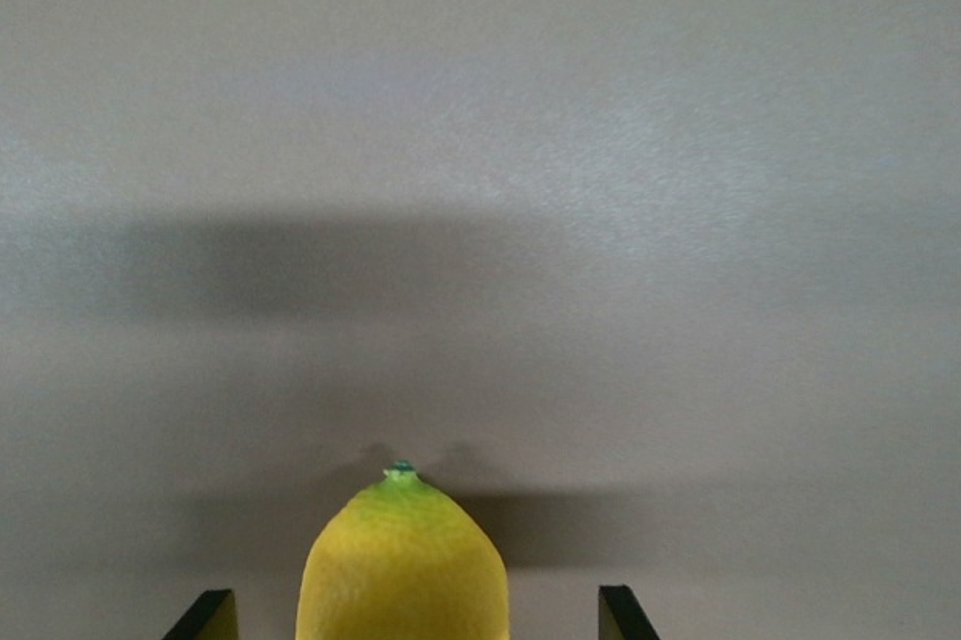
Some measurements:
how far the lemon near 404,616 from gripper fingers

17 mm

